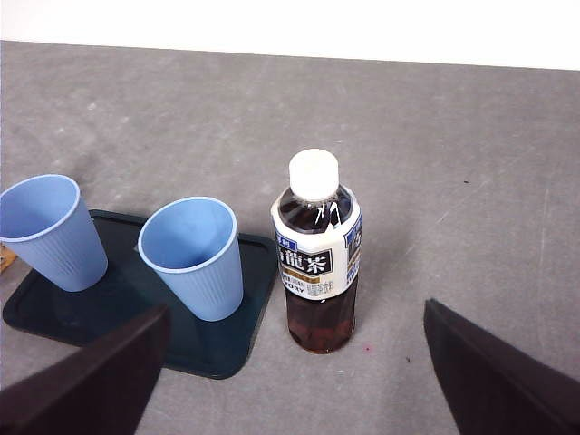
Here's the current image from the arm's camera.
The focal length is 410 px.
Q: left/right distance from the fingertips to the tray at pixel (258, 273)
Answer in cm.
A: Left by 4.1 cm.
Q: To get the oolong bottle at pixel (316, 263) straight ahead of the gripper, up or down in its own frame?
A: Down.
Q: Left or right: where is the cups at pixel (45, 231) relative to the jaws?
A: Left.
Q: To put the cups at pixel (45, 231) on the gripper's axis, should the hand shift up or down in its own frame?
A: Down.
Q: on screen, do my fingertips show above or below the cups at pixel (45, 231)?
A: Below.
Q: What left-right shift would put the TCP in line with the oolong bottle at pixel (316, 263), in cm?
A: Right by 1.2 cm.
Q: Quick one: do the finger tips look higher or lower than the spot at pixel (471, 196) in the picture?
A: Lower.
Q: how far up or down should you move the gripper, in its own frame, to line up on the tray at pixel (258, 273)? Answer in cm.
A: Down by 14.3 cm.
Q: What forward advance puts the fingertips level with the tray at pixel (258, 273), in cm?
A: 28.0 cm.
